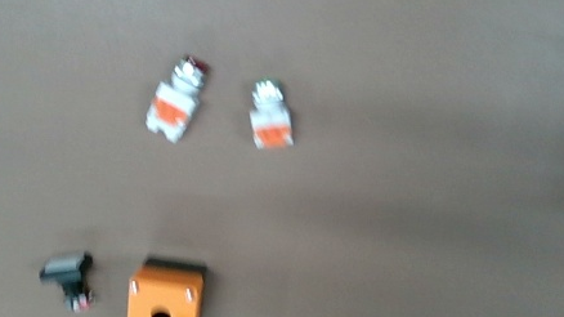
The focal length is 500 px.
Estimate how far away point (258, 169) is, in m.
0.535
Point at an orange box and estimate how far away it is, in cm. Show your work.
Pixel: (168, 286)
Edge pixels: (129, 301), (200, 312)
Size in pixels = √((200 - 129)² + (312 - 301)²) = 72 px
True size ≈ 7.5 cm
Depth = focal length · true size / size in pixels = 500 · 7.5 / 72 = 52.1 cm
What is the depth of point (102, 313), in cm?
59.3
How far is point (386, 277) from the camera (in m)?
0.557
